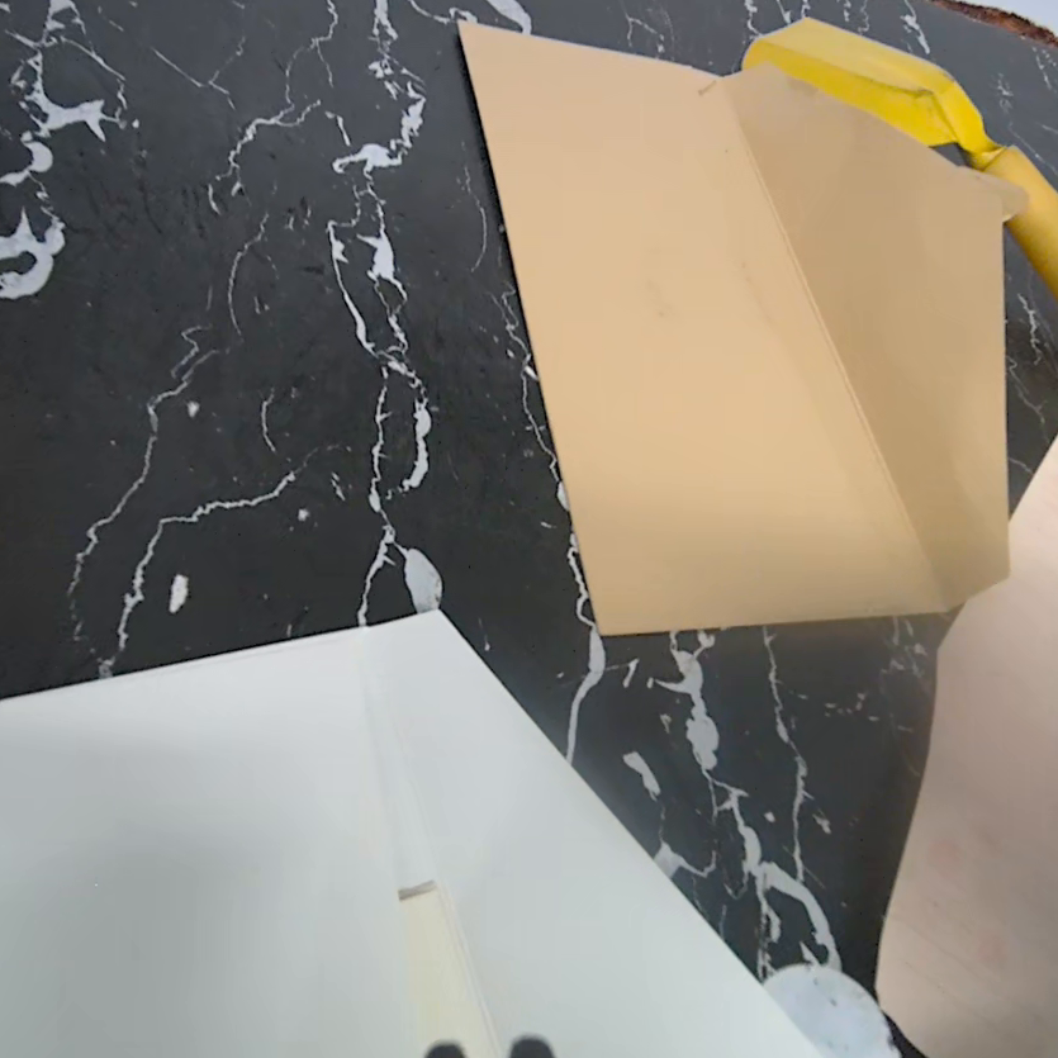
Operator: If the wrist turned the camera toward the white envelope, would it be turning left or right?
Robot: left
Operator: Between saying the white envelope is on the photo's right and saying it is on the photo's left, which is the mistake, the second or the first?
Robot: the first
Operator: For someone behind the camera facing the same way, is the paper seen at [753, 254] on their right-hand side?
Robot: yes
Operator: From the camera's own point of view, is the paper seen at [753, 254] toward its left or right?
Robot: right
